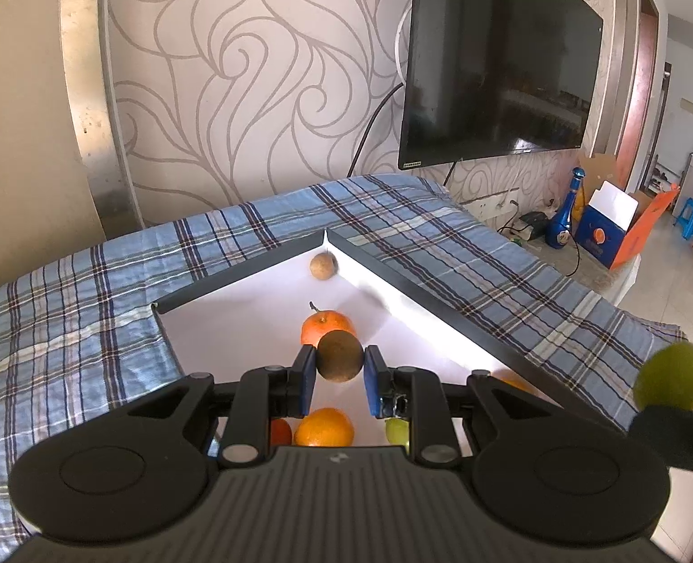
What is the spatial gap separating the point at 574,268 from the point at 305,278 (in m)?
1.064

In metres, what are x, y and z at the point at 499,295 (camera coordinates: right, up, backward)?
(0.149, -0.014, -0.305)

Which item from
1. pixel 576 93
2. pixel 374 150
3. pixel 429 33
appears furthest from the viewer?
pixel 576 93

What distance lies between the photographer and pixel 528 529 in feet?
0.119

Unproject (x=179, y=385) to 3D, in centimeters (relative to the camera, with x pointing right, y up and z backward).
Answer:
(-4.8, -3.0, -8.5)

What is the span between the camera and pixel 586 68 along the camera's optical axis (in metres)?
0.725

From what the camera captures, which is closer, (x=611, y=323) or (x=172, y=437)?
(x=172, y=437)

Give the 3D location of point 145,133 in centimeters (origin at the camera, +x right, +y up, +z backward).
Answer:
(-28.6, 21.0, -38.6)

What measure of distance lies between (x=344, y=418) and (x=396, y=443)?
33 millimetres

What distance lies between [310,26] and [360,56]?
10.9cm

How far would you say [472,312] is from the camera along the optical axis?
28.7 centimetres

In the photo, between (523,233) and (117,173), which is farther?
(523,233)

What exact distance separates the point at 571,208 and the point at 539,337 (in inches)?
38.96

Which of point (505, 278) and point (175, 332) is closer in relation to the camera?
point (175, 332)

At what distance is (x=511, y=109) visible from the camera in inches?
25.40

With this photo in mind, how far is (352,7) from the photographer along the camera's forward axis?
0.421 m

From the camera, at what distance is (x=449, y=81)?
1.672 feet

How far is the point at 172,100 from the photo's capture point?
38.0 centimetres

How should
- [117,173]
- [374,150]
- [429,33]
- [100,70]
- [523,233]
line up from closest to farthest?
1. [100,70]
2. [117,173]
3. [429,33]
4. [374,150]
5. [523,233]

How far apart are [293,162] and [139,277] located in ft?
1.127

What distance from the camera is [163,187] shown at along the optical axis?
45.0 centimetres

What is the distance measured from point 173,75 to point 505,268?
0.495 meters

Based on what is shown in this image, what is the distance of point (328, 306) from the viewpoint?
0.933 feet
